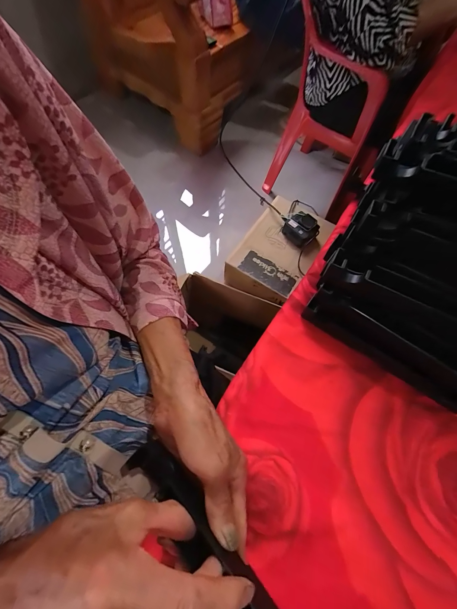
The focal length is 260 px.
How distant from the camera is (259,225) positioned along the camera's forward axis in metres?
0.84

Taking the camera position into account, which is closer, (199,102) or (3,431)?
(3,431)

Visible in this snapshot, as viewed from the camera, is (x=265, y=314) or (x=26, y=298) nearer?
(x=26, y=298)

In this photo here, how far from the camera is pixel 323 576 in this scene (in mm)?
222

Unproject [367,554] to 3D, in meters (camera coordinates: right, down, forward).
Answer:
(0.125, 0.225, 0.234)

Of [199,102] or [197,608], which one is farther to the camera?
[199,102]

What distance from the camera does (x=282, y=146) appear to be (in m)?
1.10

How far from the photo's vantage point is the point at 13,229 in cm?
14.5

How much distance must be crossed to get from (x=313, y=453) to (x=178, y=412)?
0.15 m

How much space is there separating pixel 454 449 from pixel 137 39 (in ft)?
5.17

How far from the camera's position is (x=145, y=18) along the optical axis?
97.6 cm

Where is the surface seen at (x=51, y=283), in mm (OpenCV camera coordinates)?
(-128, -16, 189)

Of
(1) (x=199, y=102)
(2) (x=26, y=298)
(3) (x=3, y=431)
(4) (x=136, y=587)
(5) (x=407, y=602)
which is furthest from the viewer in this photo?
(1) (x=199, y=102)

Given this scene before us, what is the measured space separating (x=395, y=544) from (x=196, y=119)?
137.0cm

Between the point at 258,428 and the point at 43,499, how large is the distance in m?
0.19

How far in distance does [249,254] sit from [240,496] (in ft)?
2.06

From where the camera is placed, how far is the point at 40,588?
0.469 feet

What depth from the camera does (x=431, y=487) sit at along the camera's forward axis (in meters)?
0.26

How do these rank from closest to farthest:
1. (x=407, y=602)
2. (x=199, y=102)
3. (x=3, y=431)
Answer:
(x=3, y=431)
(x=407, y=602)
(x=199, y=102)

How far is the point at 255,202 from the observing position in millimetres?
1361

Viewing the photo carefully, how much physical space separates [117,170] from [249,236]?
0.62m

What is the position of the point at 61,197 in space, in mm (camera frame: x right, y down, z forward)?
(-124, -79, 193)

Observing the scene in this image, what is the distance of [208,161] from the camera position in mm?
1229
